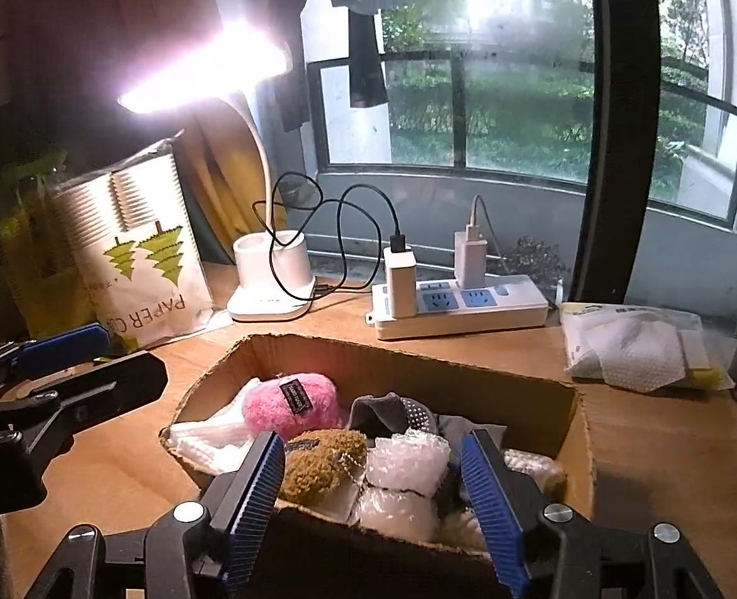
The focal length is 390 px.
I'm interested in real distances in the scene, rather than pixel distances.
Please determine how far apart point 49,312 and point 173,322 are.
About 18.0 centimeters, straight-line.
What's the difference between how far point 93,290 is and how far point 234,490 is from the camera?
Point 93,290 is farther by 26.9 centimeters.
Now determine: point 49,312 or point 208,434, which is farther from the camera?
Point 49,312, by depth.
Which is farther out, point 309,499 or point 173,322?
Point 173,322 is further away.
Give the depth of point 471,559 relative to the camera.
It's roughly 14.3 centimeters from the lens.
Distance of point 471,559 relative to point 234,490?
My estimate is 12.3 centimeters.
